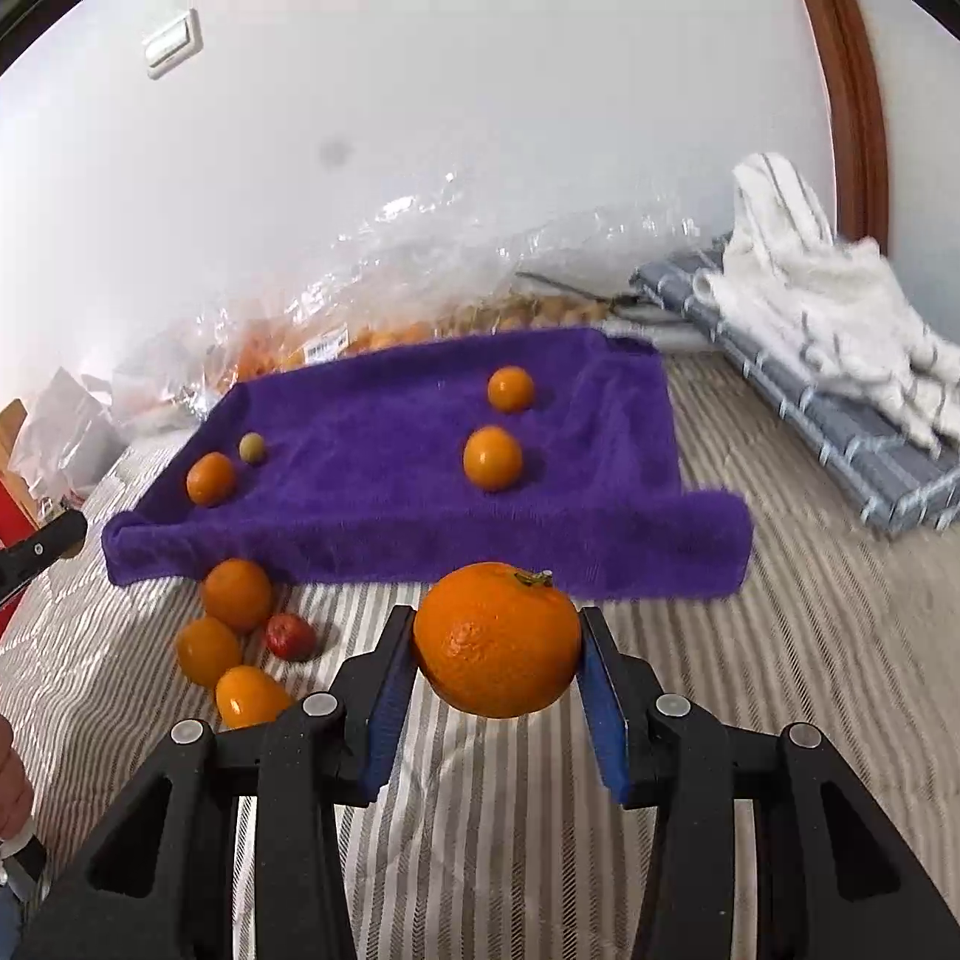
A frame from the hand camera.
Q1. Do you know how wide the small orange fruit at pixel (493,461) is?
A: 0.3 inches
B: 1.2 inches
C: 0.6 inches
D: 2.5 inches
A1. B: 1.2 inches

Q2. Using depth, how far is the small orange fruit at pixel (493,461) from the white towel at pixel (821,301)?
A: 4.6 inches
B: 9.2 inches
A2. B: 9.2 inches

Q3. What's the depth of the small orange fruit at pixel (493,461) in this frame?
A: 17.3 inches
B: 9.2 inches
C: 2.6 inches
D: 4.9 inches
A3. B: 9.2 inches

Q4. What's the depth to the white towel?
A: 5.6 inches
B: 8.4 inches
C: 2.5 inches
D: 3.8 inches
A4. B: 8.4 inches

